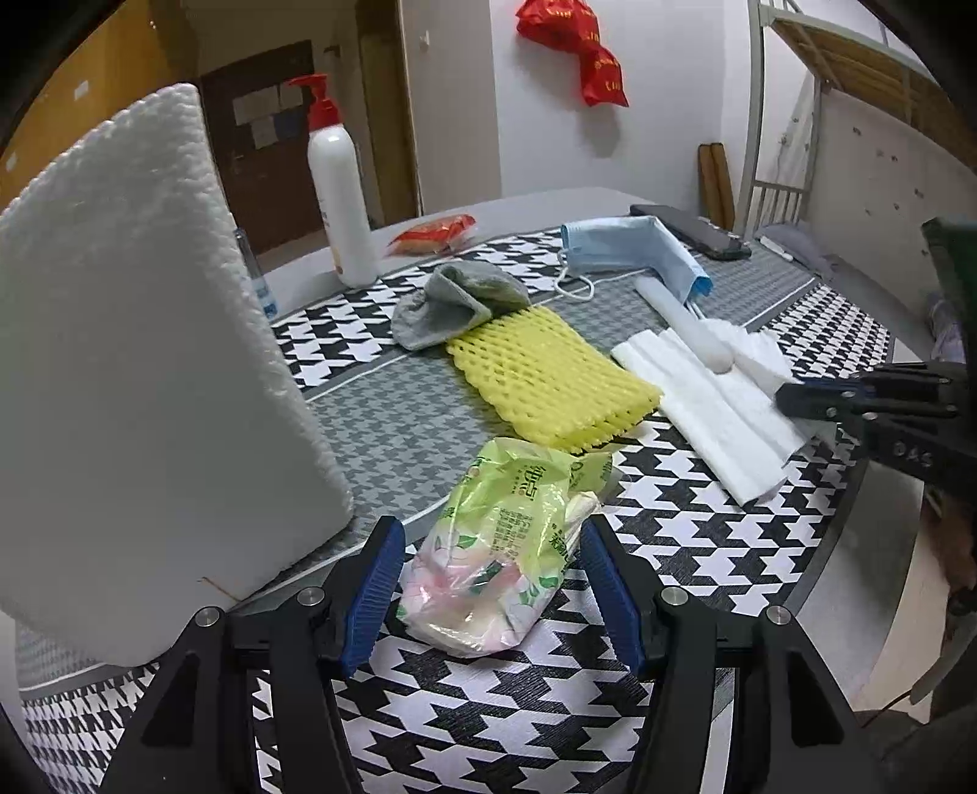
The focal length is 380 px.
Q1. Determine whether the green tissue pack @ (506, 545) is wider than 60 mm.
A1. no

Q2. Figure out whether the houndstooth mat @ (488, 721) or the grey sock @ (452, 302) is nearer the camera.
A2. the houndstooth mat

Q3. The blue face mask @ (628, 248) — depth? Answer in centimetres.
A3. around 27.5 cm

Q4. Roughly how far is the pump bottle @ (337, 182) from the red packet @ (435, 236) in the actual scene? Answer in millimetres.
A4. around 116 mm

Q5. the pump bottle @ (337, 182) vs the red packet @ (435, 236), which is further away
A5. the red packet

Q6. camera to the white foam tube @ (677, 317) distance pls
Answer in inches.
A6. around 8.6 in

